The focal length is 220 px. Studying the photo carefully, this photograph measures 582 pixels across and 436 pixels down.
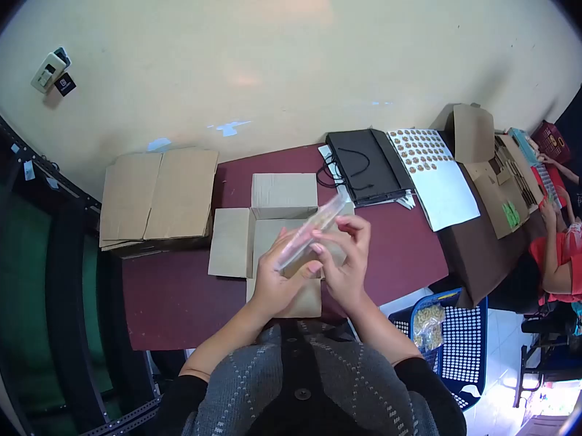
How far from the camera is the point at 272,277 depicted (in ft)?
0.948

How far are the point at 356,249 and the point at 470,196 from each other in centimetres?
86.5

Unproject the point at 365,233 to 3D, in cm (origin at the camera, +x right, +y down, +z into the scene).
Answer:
(10.2, 2.1, 29.7)

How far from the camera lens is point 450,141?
0.873 metres

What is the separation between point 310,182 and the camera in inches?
25.75

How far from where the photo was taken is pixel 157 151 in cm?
62.6

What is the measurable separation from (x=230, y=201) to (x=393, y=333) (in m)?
0.657

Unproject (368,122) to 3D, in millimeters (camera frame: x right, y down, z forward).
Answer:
(323, -397, 826)

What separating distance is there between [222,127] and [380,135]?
62.7 centimetres

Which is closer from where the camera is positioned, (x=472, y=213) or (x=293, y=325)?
(x=293, y=325)

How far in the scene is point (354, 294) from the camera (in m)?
0.302

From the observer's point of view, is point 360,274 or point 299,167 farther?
point 299,167

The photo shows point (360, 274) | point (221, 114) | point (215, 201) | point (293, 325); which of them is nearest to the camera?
point (360, 274)

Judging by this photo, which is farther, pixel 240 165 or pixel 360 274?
pixel 240 165

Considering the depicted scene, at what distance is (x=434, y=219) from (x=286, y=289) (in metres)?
0.699

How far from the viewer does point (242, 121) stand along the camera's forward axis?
69.3 centimetres

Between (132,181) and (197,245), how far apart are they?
1.017 feet

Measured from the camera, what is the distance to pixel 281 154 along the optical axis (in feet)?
2.687

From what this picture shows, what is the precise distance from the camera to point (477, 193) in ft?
2.507

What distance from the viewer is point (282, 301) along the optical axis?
0.292 m

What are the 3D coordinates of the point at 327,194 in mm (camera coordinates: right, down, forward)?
(131, -86, 787)

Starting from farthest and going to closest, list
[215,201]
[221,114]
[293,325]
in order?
[215,201]
[221,114]
[293,325]

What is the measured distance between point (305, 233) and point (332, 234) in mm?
35
